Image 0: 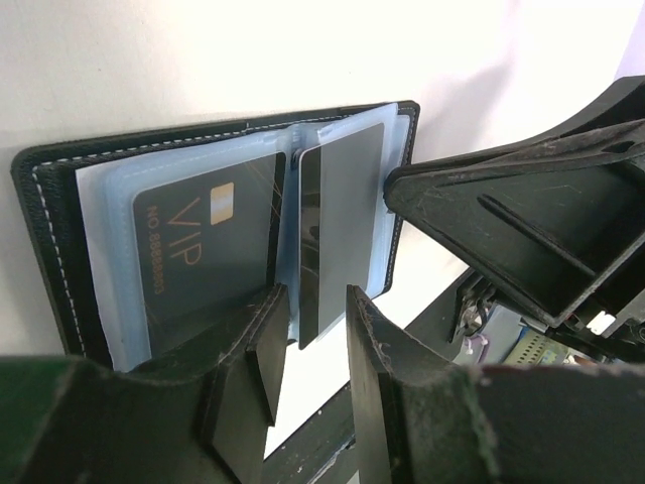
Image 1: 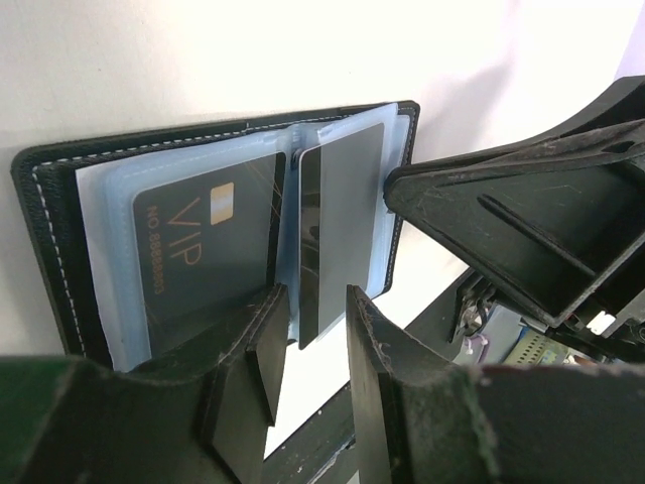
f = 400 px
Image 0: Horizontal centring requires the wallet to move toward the right.
